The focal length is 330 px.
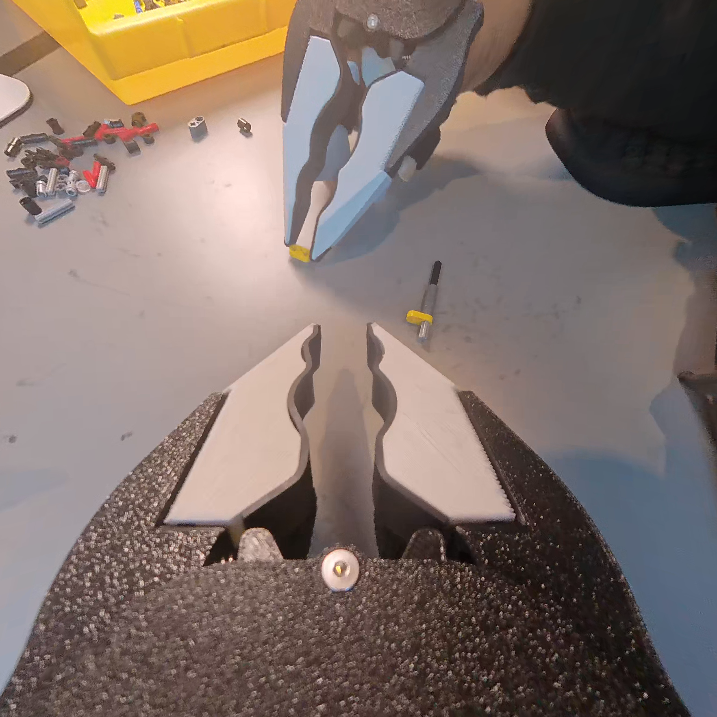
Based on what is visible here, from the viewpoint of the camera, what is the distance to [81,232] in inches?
8.13

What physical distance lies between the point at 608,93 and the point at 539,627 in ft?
1.044

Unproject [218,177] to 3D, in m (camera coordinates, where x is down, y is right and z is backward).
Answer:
(-0.134, -0.104, -0.241)

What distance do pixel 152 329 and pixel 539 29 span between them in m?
0.284

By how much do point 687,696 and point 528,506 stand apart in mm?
159

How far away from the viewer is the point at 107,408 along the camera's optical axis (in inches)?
6.31

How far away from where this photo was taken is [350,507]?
15.2cm

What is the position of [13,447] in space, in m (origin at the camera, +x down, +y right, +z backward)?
(0.042, -0.161, -0.148)

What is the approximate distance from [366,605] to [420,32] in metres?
0.212

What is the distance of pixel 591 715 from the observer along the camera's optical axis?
0.039 meters

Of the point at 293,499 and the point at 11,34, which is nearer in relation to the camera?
the point at 293,499

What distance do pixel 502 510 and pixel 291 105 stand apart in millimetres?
214

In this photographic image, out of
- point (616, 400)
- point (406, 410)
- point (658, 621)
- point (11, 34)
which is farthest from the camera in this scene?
point (11, 34)

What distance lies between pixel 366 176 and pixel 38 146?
0.255 m

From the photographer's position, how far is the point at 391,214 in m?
0.240

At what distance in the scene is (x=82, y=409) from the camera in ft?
0.521

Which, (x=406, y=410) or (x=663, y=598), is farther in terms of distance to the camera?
(x=663, y=598)

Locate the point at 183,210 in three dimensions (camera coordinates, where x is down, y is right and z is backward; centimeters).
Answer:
(-10.2, -12.1, -22.3)

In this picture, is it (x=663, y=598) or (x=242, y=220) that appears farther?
(x=242, y=220)

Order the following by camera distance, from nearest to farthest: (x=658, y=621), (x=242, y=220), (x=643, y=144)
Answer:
1. (x=658, y=621)
2. (x=242, y=220)
3. (x=643, y=144)

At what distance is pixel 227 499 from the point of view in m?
0.065

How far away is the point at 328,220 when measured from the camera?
0.187 meters

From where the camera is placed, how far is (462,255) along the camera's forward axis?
22.9cm
